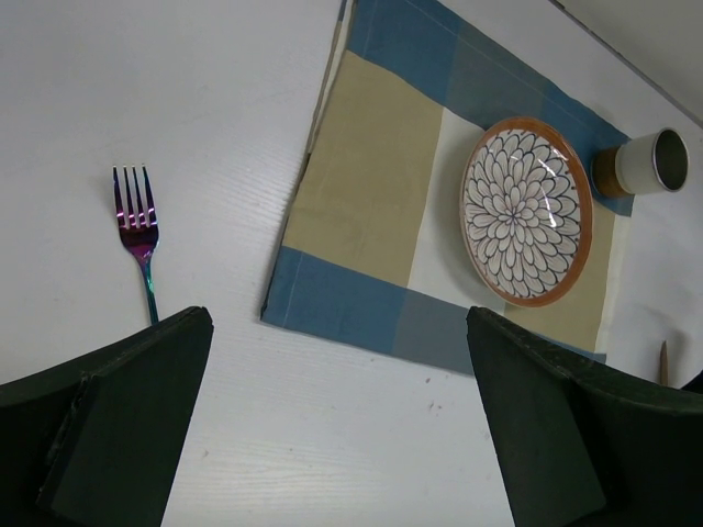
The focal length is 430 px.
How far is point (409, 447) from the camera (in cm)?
42.6
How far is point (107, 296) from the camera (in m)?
0.308
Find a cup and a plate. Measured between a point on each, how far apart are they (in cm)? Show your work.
Cup: at (650, 165), depth ≈ 49.4 cm
Plate: at (525, 192), depth ≈ 49.5 cm
Offset across the image ≈ 15.0 cm
Depth offset = 49.5 − 49.4 = 0.1 cm
Total distance = √(offset across the image² + depth offset²) = √(15.0² + 0.1²) = 15.0 cm
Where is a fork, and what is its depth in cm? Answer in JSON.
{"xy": [137, 233], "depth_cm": 31.4}
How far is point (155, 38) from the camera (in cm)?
32.5
